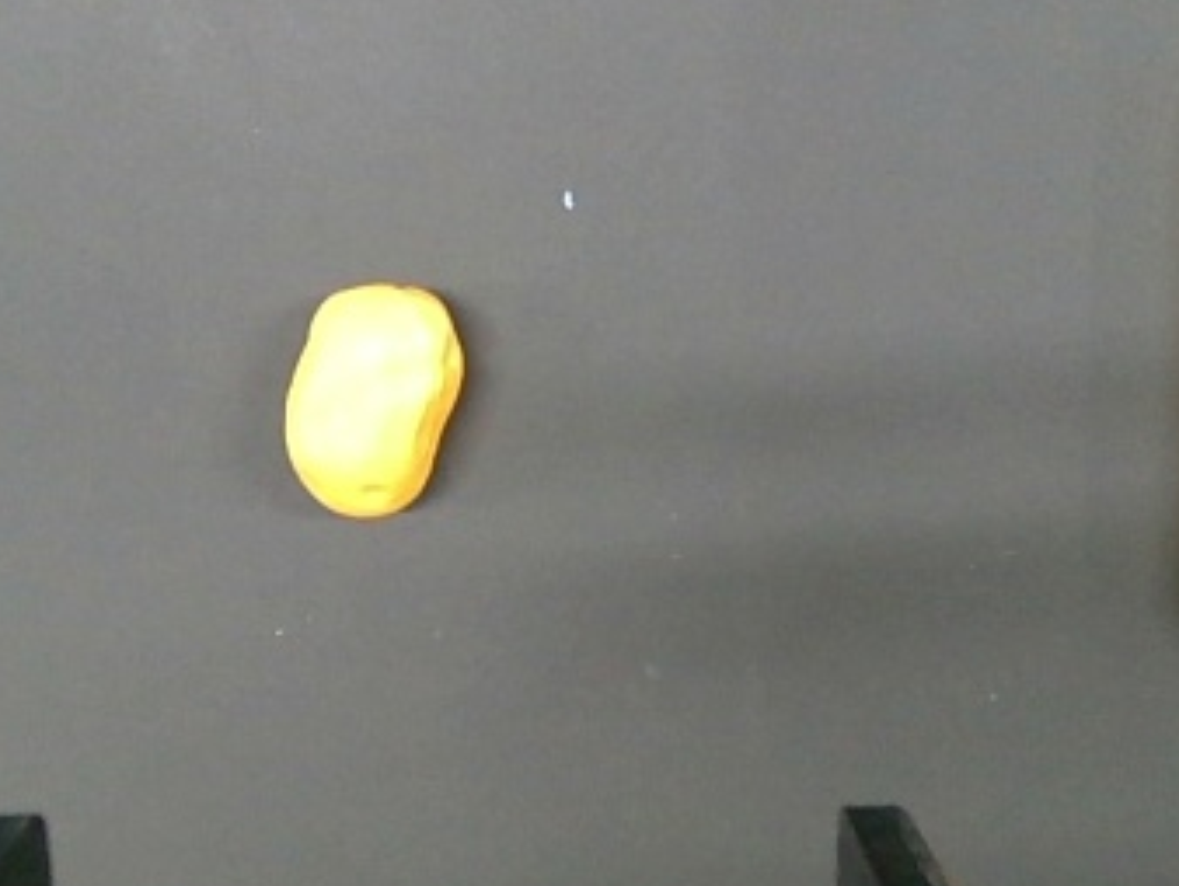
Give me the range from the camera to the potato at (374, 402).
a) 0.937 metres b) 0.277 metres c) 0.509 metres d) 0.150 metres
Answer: c
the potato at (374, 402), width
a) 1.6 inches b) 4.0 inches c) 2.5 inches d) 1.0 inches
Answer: c
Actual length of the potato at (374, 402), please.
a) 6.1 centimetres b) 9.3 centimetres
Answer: b
